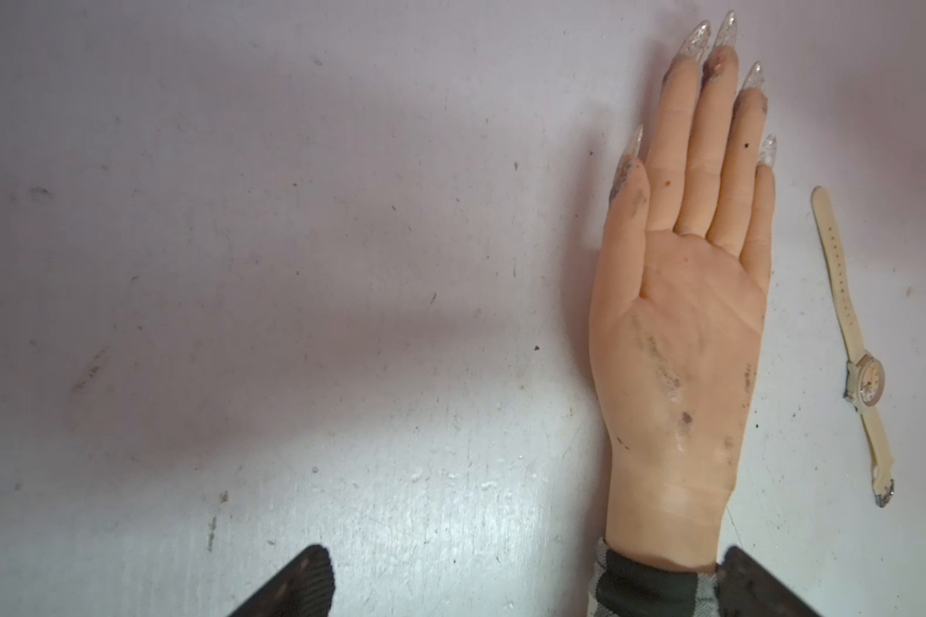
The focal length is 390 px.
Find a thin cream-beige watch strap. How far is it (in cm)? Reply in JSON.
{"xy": [823, 209], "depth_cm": 23.2}
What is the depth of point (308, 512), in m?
0.132
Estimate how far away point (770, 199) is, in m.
0.183
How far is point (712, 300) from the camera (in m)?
0.164
